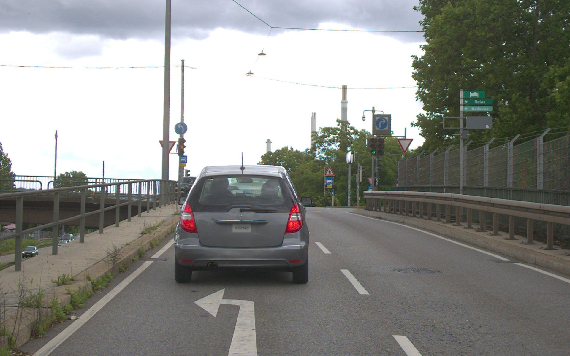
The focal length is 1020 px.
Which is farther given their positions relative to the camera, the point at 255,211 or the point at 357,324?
the point at 255,211

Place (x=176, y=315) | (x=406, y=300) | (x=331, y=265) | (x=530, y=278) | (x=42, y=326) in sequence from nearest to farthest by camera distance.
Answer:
(x=42, y=326) < (x=176, y=315) < (x=406, y=300) < (x=530, y=278) < (x=331, y=265)

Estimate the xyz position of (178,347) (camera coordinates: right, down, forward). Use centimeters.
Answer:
(-89, 147, 866)

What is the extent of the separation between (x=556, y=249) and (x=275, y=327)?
954 centimetres

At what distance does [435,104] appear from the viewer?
119 ft

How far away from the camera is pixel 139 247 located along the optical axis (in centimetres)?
1749

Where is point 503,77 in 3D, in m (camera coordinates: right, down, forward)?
(6.98, -3.05, 32.16)

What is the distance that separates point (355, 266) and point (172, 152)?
33.4m

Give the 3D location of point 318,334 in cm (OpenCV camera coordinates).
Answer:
(32, 148, 943)

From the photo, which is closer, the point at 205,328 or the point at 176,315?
the point at 205,328

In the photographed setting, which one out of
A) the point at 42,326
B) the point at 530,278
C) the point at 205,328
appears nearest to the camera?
the point at 42,326

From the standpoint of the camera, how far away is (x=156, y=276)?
14.2 meters

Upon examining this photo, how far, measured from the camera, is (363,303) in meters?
11.7

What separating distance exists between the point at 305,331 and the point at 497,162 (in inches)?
708

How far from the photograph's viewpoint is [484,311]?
11.0 m

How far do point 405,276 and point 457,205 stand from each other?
41.8 ft

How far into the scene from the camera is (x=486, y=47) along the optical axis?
103 ft

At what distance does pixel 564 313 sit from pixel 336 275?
4.21 m

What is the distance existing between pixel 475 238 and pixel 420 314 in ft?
37.0

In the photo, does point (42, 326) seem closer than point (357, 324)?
Yes

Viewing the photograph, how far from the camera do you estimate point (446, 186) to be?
104ft

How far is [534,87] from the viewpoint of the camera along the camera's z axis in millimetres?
33431

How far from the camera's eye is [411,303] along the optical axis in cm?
1182
